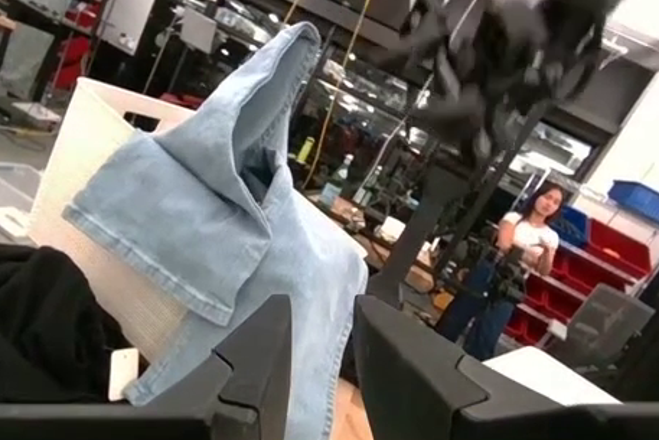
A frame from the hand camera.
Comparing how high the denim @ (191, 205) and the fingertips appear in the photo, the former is higher.
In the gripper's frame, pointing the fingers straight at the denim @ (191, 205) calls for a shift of 4 in to the left and 3 in down.
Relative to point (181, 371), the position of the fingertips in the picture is higher.
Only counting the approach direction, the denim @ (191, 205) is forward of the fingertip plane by 14 in.
